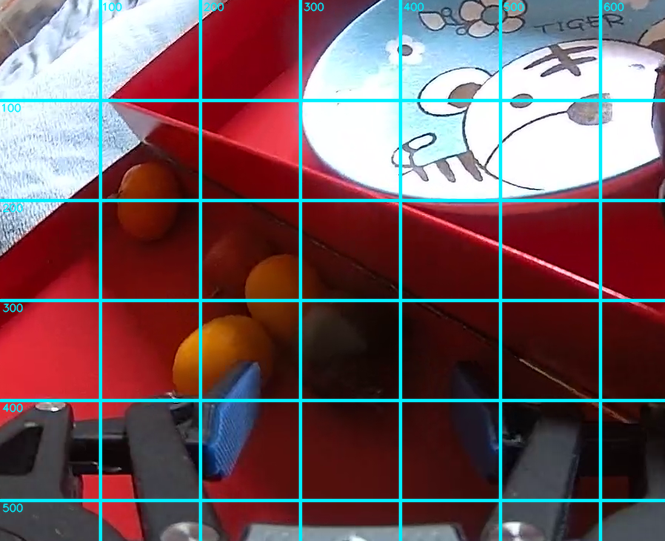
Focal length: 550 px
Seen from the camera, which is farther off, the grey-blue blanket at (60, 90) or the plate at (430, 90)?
grey-blue blanket

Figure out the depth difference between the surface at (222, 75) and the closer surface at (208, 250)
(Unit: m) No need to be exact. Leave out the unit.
0.06

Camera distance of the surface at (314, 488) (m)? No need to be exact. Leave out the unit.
0.17

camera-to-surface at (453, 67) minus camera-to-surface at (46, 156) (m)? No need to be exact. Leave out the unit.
-0.08

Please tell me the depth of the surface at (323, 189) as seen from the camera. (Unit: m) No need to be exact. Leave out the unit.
0.16

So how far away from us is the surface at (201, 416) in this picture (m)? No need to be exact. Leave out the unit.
0.11

